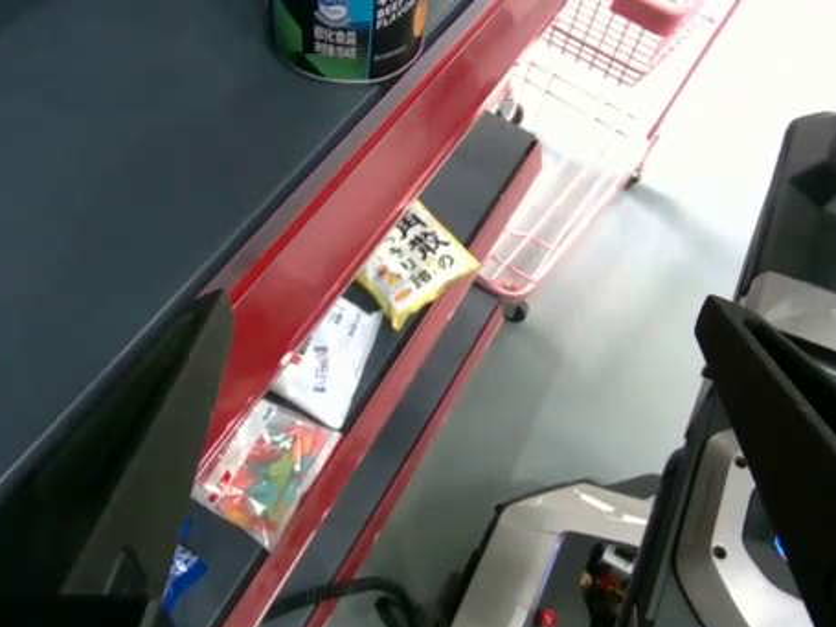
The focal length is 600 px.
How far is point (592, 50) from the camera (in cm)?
79.3
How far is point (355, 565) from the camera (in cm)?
99.2
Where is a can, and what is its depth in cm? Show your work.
Position in the image: (344, 39)
Opposite edges: (274, 41), (423, 41)
Span in pixels = 423 - 274 = 149 px
Real span ~ 6.2 cm
Distance from the camera = focal length * real span / span in pixels = 600 * 6.2 / 149 = 25.0 cm
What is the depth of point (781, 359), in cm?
11.0
